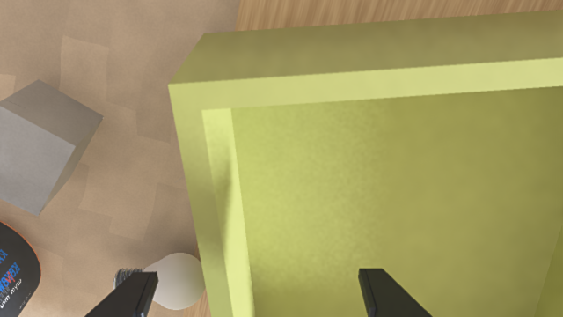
Which is closest to the camera between the bulb @ <172, 280> and the block @ <40, 143>?
block
How much distance separates the camera from the bin @ <377, 165>, in m? Just the number.
0.200
Please give distance of the bulb @ <172, 280> from the block @ <40, 143>. Measure in m. Just the number.
0.086
what is distance of the spot at <277, 232> to the camera
Measure in m. Just the number.
0.216
What's the depth to the spot at <541, 158>, in m? Just the number.
0.202
